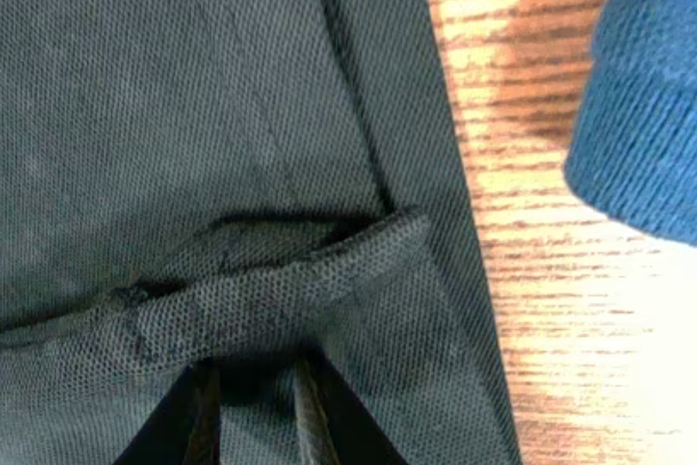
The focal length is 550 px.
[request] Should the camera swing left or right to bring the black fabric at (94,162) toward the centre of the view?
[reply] left
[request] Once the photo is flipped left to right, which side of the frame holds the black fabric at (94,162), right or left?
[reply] right
